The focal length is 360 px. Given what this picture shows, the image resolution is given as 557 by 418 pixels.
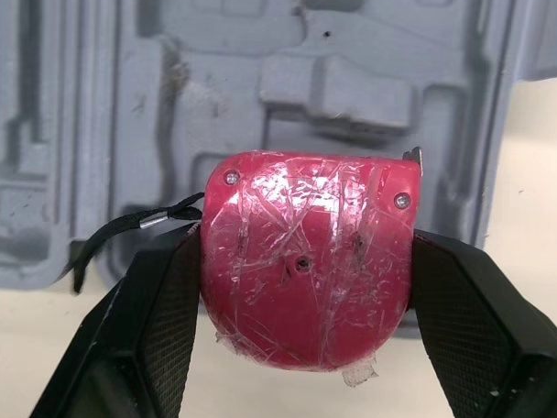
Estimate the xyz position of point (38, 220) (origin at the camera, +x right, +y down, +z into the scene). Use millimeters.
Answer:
(-88, 4, 129)

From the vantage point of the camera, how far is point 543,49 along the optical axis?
0.314 ft

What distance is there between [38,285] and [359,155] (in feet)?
0.373

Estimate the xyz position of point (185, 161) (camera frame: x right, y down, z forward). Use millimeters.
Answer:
(-32, -16, 121)

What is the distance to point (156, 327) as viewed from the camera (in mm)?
63

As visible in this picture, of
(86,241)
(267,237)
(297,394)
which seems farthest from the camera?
(297,394)

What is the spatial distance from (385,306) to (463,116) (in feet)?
0.221

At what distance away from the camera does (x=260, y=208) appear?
92 mm

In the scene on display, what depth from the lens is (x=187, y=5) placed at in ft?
0.387

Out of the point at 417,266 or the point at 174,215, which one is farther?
the point at 174,215

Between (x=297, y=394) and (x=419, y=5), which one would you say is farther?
(x=297, y=394)

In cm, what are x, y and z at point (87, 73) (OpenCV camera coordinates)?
(-5.8, -4.1, 10.6)

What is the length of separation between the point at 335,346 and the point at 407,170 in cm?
4.9

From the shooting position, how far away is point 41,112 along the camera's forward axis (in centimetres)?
11.6

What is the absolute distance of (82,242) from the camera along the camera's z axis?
0.113m

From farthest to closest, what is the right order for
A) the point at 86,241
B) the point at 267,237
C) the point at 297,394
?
the point at 297,394, the point at 86,241, the point at 267,237

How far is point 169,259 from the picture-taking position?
0.253 feet

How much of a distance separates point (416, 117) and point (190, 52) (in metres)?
0.077

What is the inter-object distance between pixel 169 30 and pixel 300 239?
0.085 metres

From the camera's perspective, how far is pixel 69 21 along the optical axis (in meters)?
0.104

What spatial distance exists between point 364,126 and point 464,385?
0.072 metres

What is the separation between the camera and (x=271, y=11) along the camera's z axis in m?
0.117
